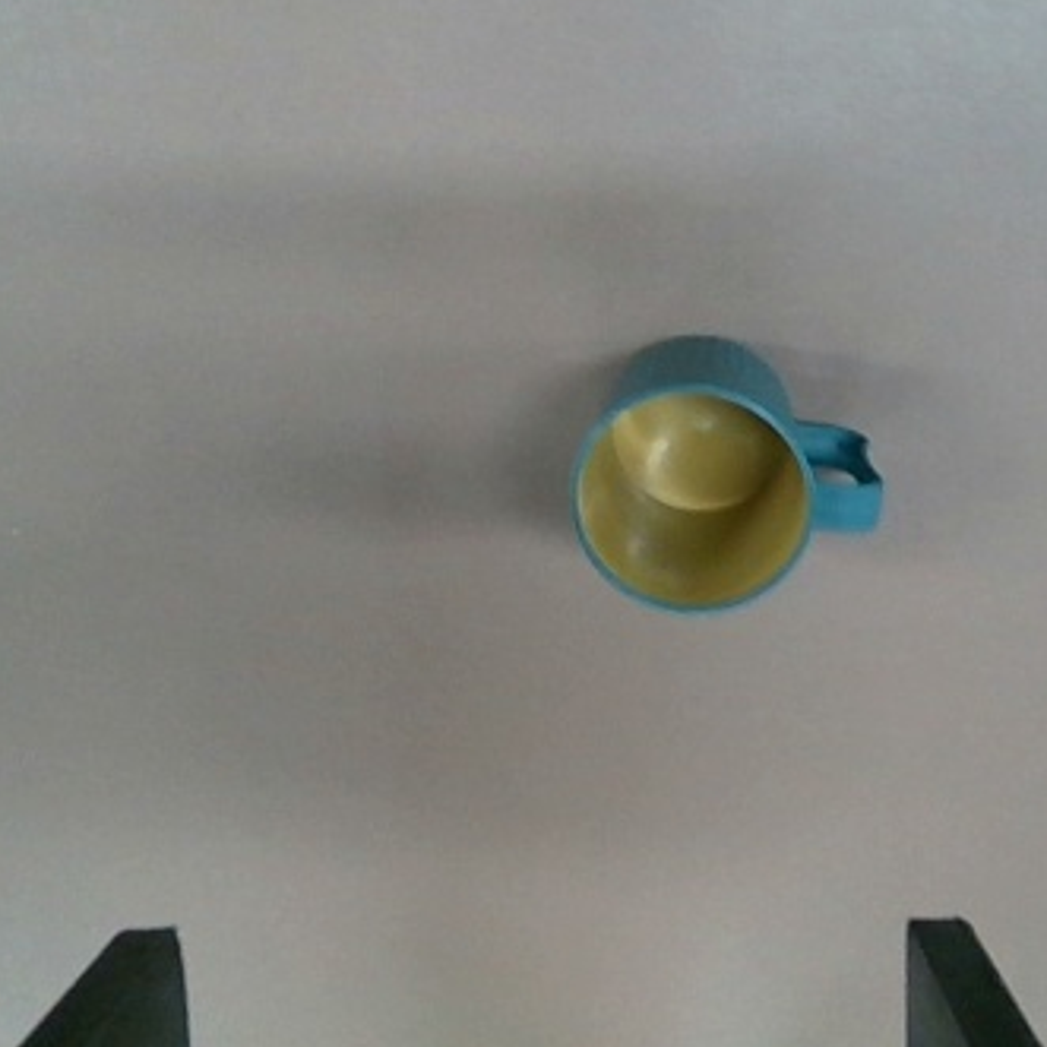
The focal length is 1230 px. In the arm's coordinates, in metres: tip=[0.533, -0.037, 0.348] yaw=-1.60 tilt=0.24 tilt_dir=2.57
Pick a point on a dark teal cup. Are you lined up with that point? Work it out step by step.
Dark teal cup: pixel (697, 472)
Spot straight below the gripper: (698, 376)
Gap right in the image: about 0.001 m
Gap up in the image: about -0.038 m
Image right, in the arm's axes = (cos(yaw), sin(yaw)) = (cos(-1.60), sin(-1.60)) = (-0.029, -1.000)
Image up, in the arm's axes = (-sin(yaw), cos(yaw)) = (1.000, -0.029)
Move = gap right * image right + gap up * image up = 0.001 * (-0.029, -1.000) + (-0.038) * (1.000, -0.029) = (-0.038, 0.000) m
New position = tip + move = (0.533, -0.037) + (-0.038, 0.000) = (0.495, -0.037) m
Distance to move = sqrt((-0.038)^2 + 0.000^2) = 0.038 m
Lined up (within 0.02 m)? 0.038 >= 0.02, so no
